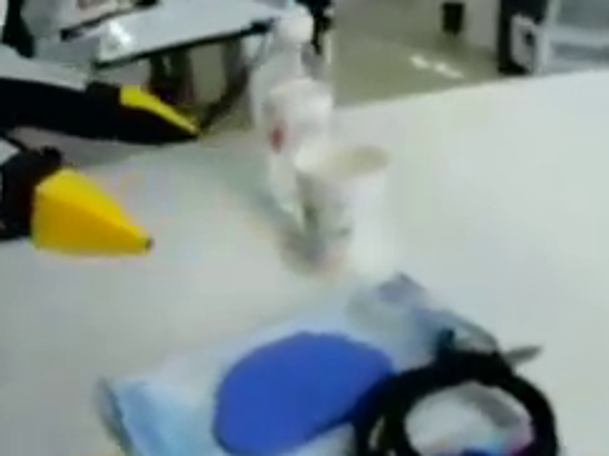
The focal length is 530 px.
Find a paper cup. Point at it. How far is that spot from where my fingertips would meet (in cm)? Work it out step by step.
Where the fingertips would meet: at (388, 451), depth ≈ 12.8 cm
Paper cup: at (362, 244), depth ≈ 40.2 cm
Ahead = object depth - fingertip depth = 40.2 - 12.8 = 27.4 cm
Right of the fingertips ≈ 0.2 cm
Down from the fingertips ≈ -4.8 cm
Total distance = sqrt(ahead^2 + right^2 + down^2) = sqrt(27.4^2 + 0.2^2 + (-4.8)^2) = 27.8 cm
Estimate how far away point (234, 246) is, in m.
0.443
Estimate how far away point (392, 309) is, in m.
0.345
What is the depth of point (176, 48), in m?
0.582
